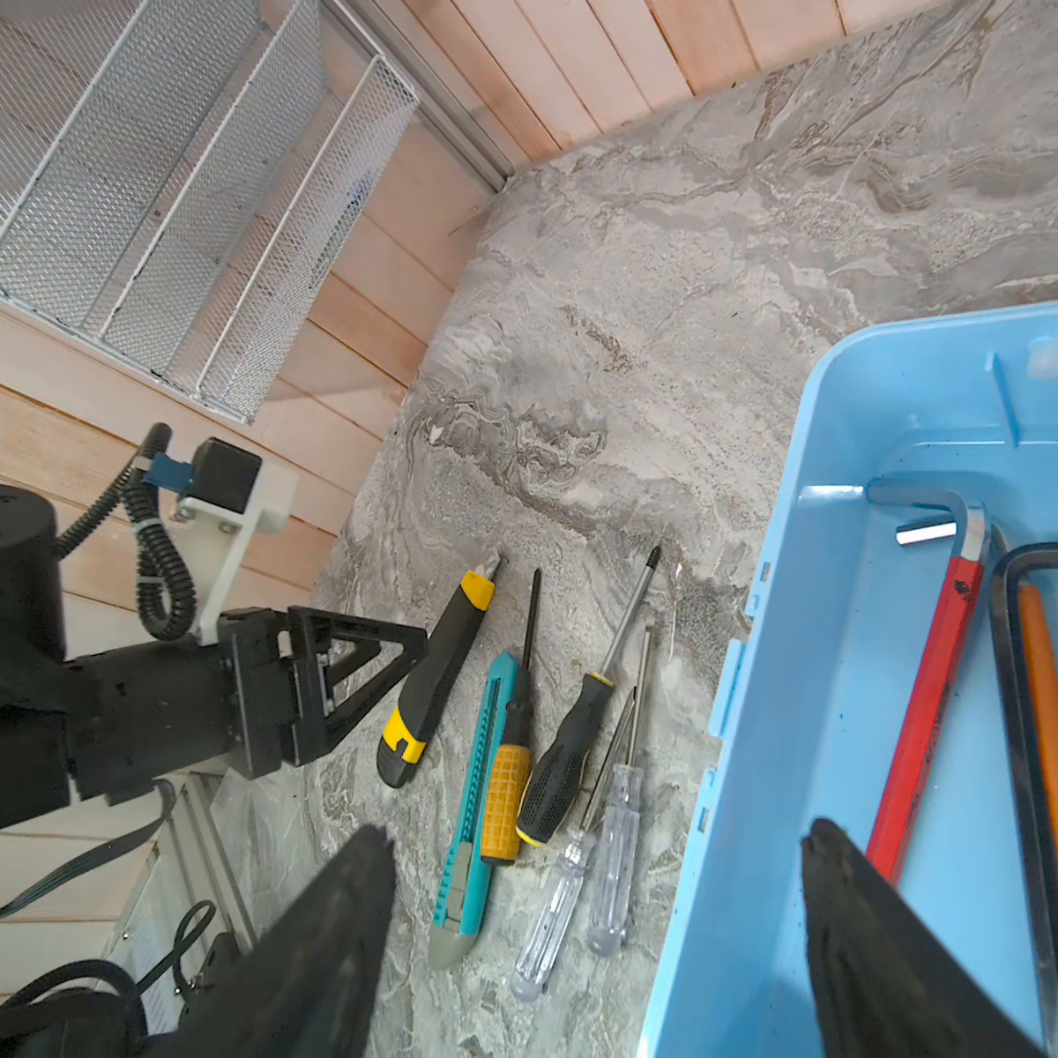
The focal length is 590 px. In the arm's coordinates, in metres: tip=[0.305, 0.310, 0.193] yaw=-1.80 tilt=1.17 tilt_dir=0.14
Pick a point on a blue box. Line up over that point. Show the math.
Blue box: at (805, 567)
Going straight down, the gripper lands at: (896, 887)
Offset right in the picture ~ 0.008 m, after correcting for the viewing angle (in raw pixels, the point is left of the landing spot)
Offset up in the picture ~ 0.096 m
Picture right, in the arm's axes = (cos(yaw), sin(yaw)) = (cos(-1.80), sin(-1.80)) = (-0.227, -0.974)
Picture up, in the arm's axes = (-sin(yaw), cos(yaw)) = (0.974, -0.227)
Move = offset right * picture right + offset up * picture up = 0.008 * (-0.227, -0.974) + 0.096 * (0.974, -0.227) = (0.092, -0.030) m
Goal = tip + move = (0.305, 0.310) + (0.092, -0.030) = (0.397, 0.280) m
Distance to move = sqrt(0.092**2 + (-0.030)**2) = 0.097 m
Lined up before the move (within 0.02 m)? 0.097 >= 0.02, so no
